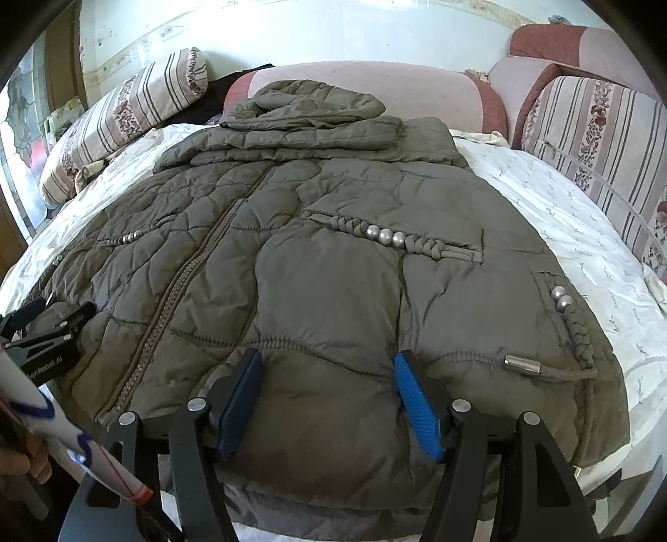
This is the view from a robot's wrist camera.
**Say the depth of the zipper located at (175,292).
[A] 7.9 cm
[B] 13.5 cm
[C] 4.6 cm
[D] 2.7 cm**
B

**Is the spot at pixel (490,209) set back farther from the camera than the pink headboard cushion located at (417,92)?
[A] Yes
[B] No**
B

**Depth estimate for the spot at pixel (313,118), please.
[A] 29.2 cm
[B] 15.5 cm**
A

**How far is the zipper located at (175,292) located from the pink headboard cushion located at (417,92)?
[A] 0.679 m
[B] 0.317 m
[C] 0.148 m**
A

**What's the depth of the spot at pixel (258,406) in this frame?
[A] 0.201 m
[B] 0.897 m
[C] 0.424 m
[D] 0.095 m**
D

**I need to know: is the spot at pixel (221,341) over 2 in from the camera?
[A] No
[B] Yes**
B

